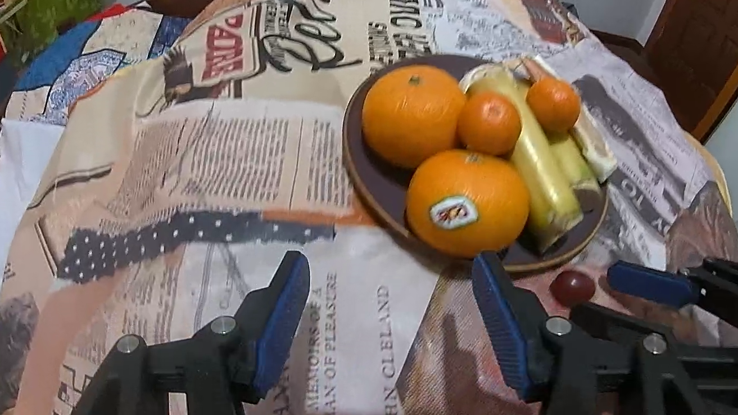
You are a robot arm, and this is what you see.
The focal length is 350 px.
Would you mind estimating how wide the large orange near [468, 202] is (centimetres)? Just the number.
5.9
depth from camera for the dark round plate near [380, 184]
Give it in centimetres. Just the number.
19.8
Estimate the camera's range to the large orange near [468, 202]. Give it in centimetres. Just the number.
14.5
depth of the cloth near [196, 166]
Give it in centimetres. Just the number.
19.2
